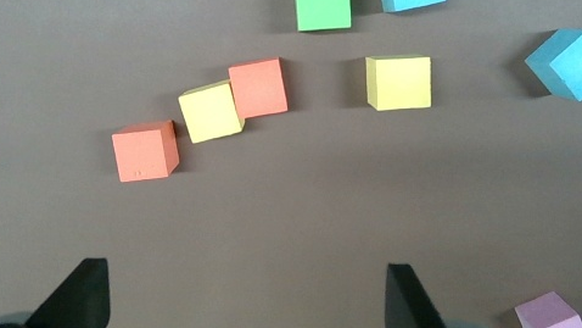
> Sweeping the orange block at x=145, y=146 away from the light blue foam cube at x=572, y=64 means moving it which way in the image, left or right?
left
> If you cut the photo vertically between the orange block at x=145, y=146 and the yellow block at x=397, y=79, would the yellow block at x=397, y=79 be on the left-hand piece?
no
> Moving from the yellow block at x=397, y=79 to the light blue foam cube at x=572, y=64, does the horizontal pixel coordinate increase?
yes
